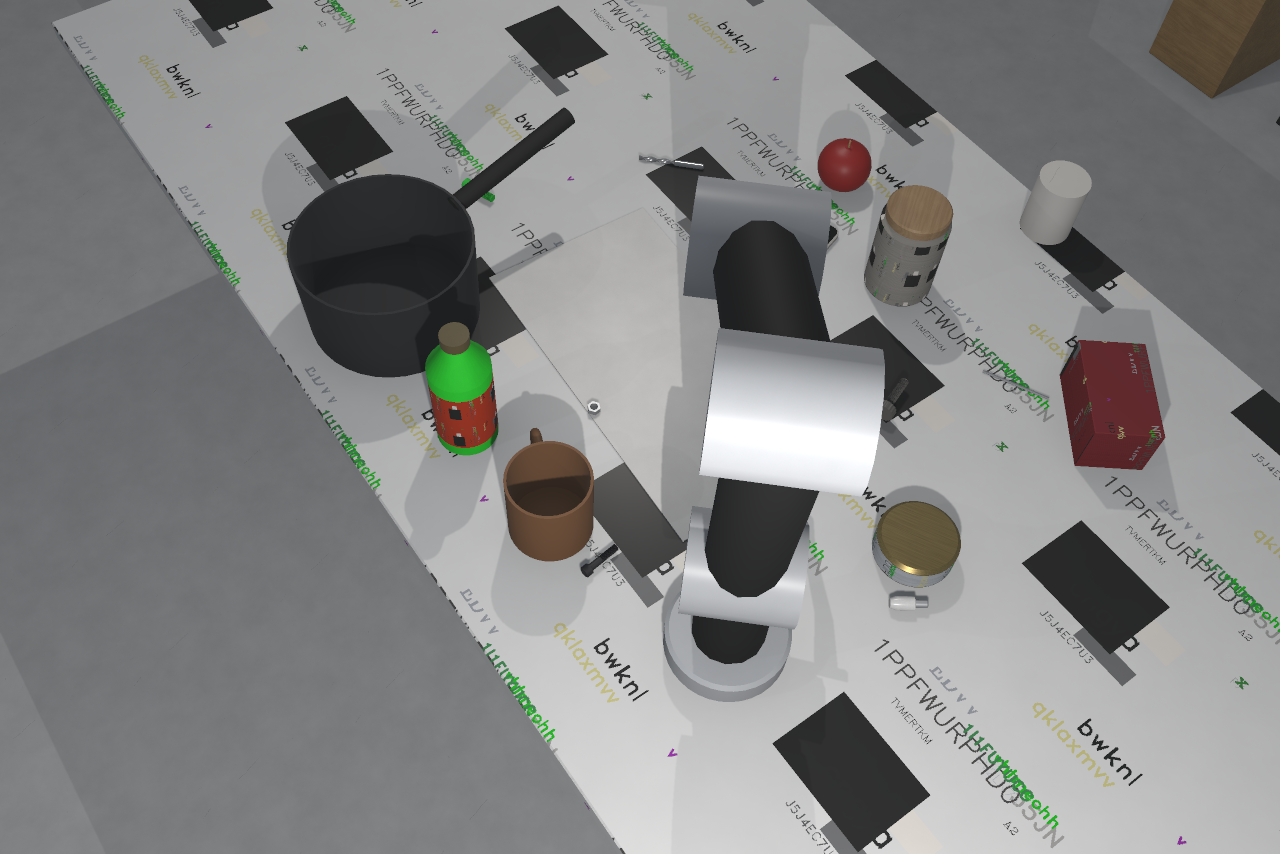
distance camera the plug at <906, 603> 123 cm
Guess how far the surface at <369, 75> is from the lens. 164 cm
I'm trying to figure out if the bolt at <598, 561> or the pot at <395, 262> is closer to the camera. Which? The bolt
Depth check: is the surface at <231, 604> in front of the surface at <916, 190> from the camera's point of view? No
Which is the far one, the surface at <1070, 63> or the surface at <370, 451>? The surface at <1070, 63>
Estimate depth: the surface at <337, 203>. 139 cm
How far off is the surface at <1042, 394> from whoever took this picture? 139 cm
